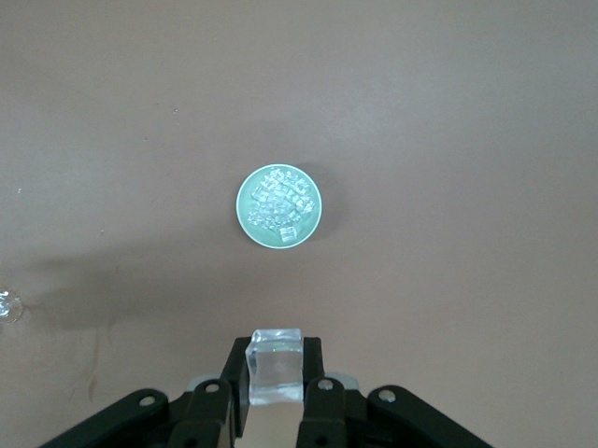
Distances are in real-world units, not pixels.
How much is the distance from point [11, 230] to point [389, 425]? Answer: approx. 0.765 meters
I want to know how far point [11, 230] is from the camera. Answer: approx. 0.639 meters
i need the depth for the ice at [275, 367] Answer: approx. 0.143 meters
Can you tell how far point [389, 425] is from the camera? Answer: approx. 0.101 meters
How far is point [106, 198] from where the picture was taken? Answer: approx. 0.623 meters
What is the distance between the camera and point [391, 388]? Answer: approx. 0.110 meters
